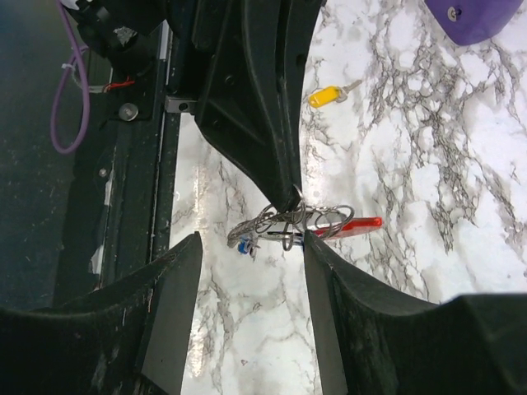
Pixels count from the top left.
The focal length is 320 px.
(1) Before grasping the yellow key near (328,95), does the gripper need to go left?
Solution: Nope
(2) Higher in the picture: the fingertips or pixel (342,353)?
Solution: The fingertips
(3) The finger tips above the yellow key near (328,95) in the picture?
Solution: Nope
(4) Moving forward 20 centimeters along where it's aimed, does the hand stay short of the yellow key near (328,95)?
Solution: Yep
